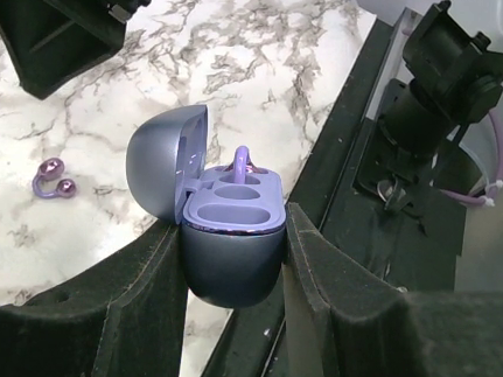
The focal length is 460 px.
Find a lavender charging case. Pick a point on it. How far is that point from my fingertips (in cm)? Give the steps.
Where the fingertips would meet: pixel (236, 215), depth ≈ 14.9 cm
Lavender charging case: pixel (231, 221), depth ≈ 11.6 cm
Forward = object depth - fingertip depth = 11.6 - 14.9 = -3.3 cm
Right of the fingertips ≈ 0.0 cm
Down from the fingertips ≈ -0.3 cm
Total distance = sqrt(forward^2 + right^2 + down^2) = sqrt((-3.3)^2 + 0.0^2 + (-0.3)^2) = 3.3 cm
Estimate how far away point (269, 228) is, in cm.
11.1
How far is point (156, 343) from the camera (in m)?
0.098
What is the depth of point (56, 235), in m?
0.298
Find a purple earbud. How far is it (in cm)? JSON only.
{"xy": [51, 168], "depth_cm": 32.1}
